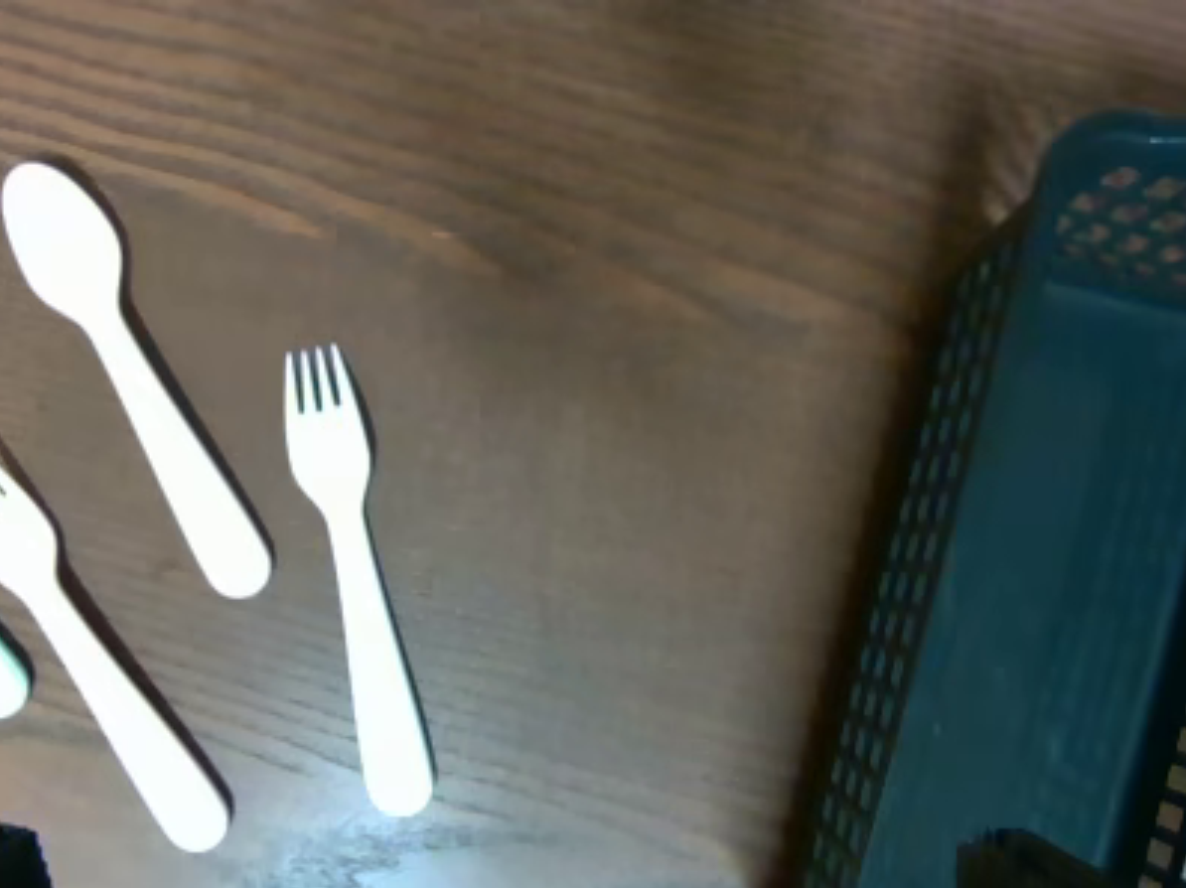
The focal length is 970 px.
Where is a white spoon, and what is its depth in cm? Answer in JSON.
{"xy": [67, 239], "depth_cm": 32.3}
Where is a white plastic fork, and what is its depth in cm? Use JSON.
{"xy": [7, 525], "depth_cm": 32.9}
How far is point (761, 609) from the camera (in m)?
0.329
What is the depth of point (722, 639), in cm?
32.9
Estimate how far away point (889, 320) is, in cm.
32.7
